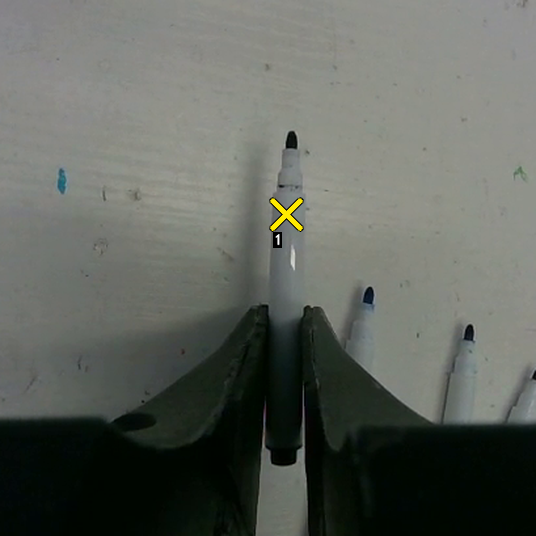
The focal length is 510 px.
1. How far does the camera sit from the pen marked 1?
About 13.8 centimetres from the camera.
